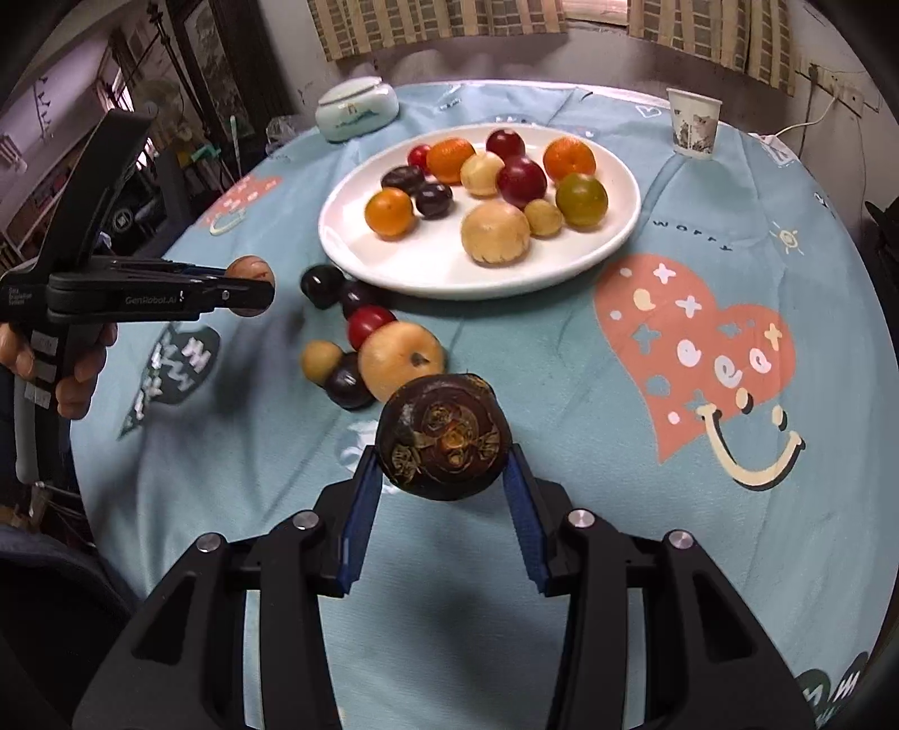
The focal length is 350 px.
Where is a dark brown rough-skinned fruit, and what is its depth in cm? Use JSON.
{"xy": [444, 437], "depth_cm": 10.5}
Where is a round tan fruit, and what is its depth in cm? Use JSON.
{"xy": [398, 353], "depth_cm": 16.4}
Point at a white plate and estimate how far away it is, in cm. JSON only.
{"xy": [428, 262], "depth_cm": 23.4}
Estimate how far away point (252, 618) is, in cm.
13.1
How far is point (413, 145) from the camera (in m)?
0.307
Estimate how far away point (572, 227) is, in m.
0.226
